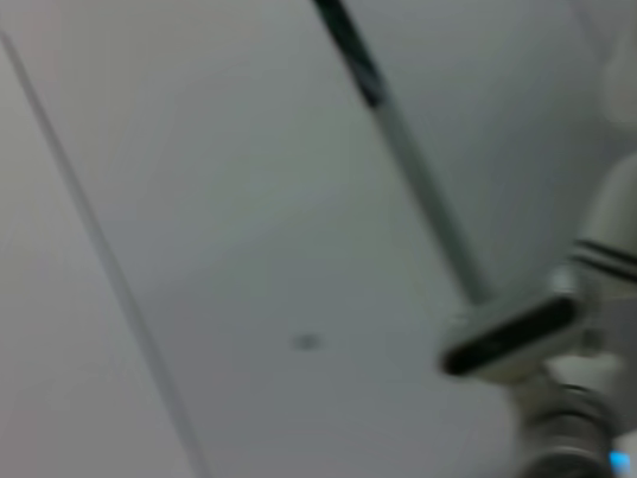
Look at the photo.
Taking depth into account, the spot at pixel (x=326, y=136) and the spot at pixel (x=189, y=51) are 0.204 meters apart.
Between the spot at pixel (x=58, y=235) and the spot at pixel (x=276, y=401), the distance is 0.342 meters.
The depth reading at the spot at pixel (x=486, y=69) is 1.024 meters.
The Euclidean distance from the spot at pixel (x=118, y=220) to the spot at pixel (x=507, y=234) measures 0.525 meters.
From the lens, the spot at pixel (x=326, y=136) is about 0.935 meters away.
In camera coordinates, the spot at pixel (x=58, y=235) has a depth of 0.905 meters.
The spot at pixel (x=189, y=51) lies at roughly 0.920 meters from the camera.
